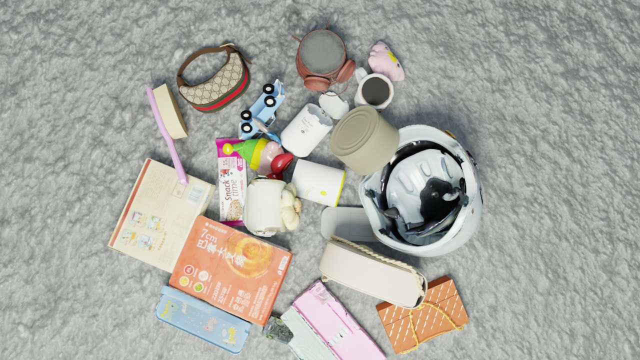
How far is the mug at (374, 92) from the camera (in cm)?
99.4
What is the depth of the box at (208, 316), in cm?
98.2
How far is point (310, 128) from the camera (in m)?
0.963
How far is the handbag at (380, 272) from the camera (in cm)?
91.1
